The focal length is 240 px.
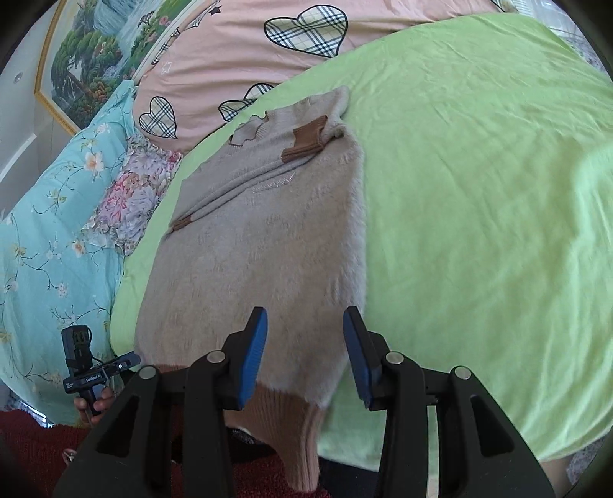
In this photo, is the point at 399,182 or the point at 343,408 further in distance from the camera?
the point at 399,182

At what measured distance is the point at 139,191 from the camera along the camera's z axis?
2.128 ft

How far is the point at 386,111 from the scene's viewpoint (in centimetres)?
25.2

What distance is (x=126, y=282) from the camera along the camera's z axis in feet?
1.770

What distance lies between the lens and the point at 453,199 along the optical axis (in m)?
0.135

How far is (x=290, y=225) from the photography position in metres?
0.229

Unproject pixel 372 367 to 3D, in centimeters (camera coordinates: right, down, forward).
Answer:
(2.3, 3.8, 7.4)

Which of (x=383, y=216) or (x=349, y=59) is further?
(x=349, y=59)

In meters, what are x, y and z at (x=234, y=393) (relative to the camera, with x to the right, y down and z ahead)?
(-0.023, 0.044, 0.065)

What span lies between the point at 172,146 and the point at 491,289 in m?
0.938

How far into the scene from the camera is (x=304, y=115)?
37.4 cm

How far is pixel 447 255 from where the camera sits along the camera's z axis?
0.393 ft

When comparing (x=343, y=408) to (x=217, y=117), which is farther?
(x=217, y=117)

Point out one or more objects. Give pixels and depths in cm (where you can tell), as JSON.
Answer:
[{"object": "brown cuff", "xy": [307, 140], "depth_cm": 30.3}, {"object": "pink quilt", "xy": [238, 50]}, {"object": "floral pillow", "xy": [130, 195], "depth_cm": 62.4}, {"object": "turquoise floral cover", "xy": [50, 215]}]

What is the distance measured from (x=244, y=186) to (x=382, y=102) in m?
0.241

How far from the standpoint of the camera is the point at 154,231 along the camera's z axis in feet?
1.939

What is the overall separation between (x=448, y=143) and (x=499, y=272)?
0.127 metres

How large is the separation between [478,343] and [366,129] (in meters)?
0.259
